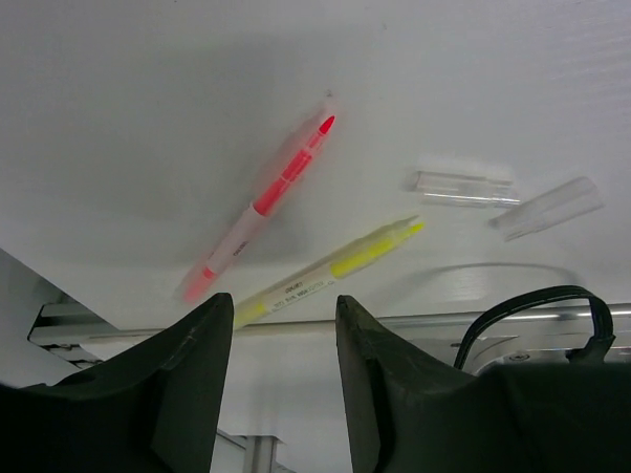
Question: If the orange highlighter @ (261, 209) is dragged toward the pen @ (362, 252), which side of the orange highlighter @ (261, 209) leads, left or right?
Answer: right

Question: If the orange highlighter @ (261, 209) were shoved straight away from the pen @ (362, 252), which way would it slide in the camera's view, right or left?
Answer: left

